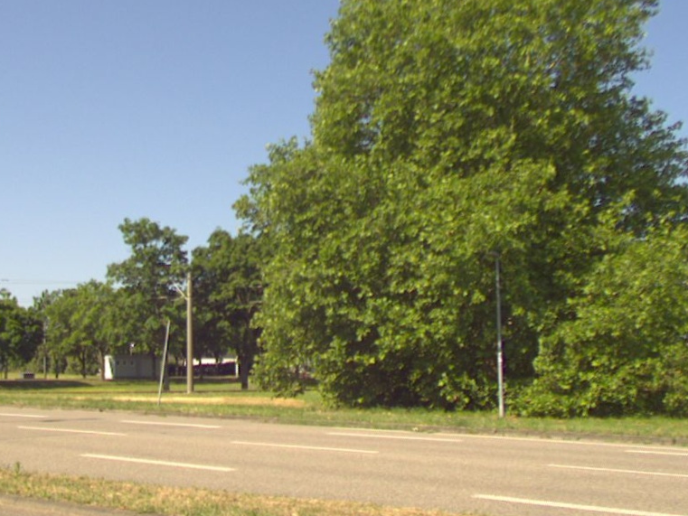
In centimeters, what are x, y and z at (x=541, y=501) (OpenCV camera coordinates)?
(220, 271, 1073)

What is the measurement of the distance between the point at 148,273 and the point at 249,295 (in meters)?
8.19

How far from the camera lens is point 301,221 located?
1137 inches

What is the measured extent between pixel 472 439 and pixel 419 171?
11.8 metres

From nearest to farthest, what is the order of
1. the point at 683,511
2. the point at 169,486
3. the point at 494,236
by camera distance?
the point at 683,511 < the point at 169,486 < the point at 494,236

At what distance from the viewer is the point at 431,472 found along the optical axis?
1349 centimetres

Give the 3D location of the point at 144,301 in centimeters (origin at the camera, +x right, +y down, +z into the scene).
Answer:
(-1454, 300, 6467)

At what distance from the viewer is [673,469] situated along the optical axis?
14324 mm

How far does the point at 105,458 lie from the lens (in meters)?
14.5

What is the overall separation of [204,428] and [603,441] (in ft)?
32.4

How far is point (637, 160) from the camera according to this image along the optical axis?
32090mm

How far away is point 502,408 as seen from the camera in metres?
28.0

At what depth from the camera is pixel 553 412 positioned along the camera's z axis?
84.2ft

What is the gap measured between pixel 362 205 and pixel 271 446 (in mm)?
12448

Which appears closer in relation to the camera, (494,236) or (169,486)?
(169,486)

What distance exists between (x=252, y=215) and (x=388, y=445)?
1481 cm

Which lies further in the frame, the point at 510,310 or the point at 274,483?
the point at 510,310

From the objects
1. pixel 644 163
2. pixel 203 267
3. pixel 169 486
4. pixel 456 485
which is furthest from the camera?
pixel 203 267

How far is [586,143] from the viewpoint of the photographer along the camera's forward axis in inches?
1242

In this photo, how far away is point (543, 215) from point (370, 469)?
15.1m

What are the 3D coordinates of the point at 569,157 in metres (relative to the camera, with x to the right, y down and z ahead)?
(7.44, -3.24, 33.34)

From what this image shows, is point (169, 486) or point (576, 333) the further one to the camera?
point (576, 333)

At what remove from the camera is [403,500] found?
10501 millimetres
